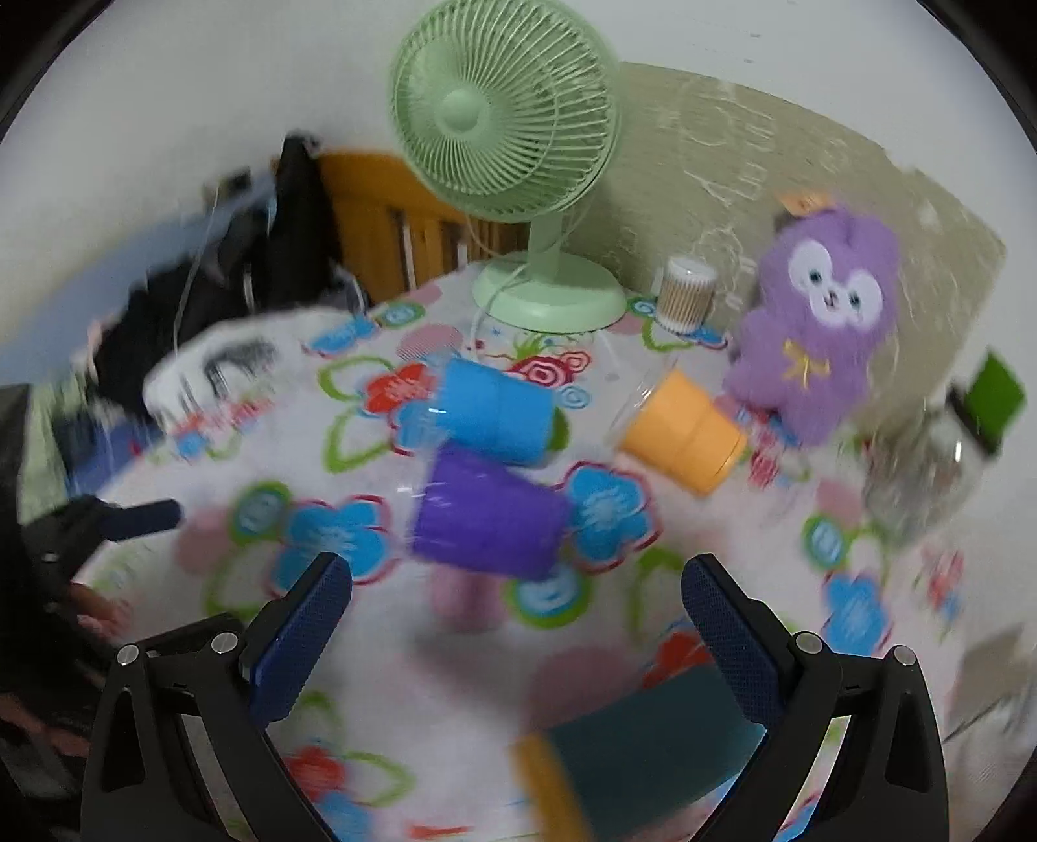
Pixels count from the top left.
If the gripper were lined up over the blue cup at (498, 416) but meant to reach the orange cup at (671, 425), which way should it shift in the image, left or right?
right
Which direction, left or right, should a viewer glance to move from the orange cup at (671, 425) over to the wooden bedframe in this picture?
left
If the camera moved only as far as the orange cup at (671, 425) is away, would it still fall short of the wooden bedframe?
yes
